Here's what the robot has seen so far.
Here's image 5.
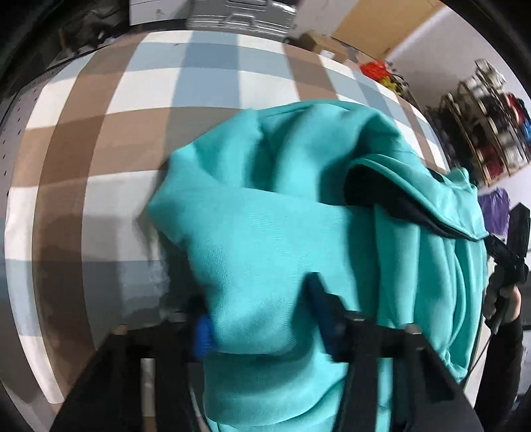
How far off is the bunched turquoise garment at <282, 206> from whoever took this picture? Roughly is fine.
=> 93 mm
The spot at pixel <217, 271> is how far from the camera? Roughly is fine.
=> 79 mm
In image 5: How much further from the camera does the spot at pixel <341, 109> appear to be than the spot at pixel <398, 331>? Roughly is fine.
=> 30 mm
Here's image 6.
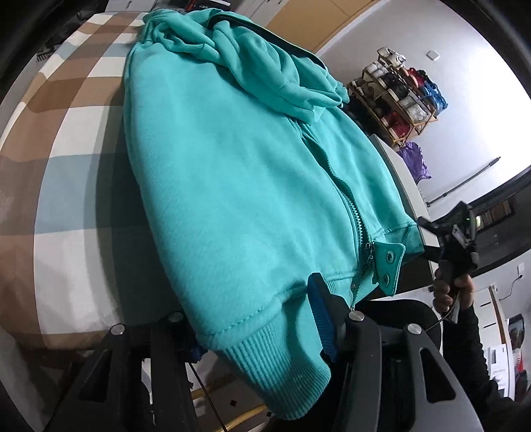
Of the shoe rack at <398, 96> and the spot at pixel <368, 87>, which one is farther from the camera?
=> the spot at pixel <368, 87>
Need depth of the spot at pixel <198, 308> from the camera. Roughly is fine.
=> 69 mm
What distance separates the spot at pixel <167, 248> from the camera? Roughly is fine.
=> 75 mm
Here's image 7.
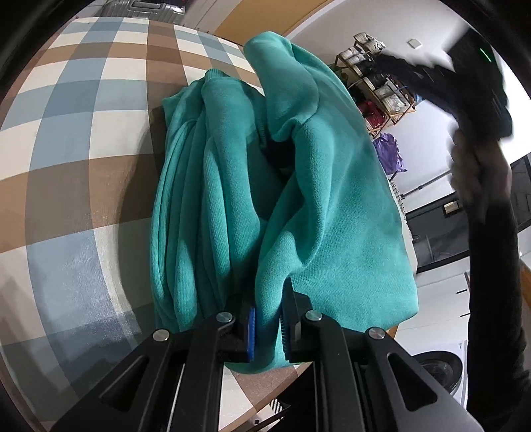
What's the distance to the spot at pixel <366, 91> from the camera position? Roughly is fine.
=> 991 mm
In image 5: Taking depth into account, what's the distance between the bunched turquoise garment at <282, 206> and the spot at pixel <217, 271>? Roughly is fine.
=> 41 mm
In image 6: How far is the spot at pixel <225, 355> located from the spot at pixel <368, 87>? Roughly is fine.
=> 1650 mm
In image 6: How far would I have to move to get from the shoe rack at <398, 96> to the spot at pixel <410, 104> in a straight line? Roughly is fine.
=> 93 mm
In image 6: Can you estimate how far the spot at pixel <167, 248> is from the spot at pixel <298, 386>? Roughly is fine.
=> 84 mm
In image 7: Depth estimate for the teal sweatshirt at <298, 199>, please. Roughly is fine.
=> 124 mm
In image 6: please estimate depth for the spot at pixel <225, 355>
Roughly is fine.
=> 67 mm
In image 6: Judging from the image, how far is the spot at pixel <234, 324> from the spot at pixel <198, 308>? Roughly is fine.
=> 15 mm
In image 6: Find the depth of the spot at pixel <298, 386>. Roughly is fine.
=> 70 mm
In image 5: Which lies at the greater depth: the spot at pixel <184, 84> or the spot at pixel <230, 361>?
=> the spot at pixel <184, 84>
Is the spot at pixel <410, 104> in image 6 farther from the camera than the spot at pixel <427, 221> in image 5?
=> yes
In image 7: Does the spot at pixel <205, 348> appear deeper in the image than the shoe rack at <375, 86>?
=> no
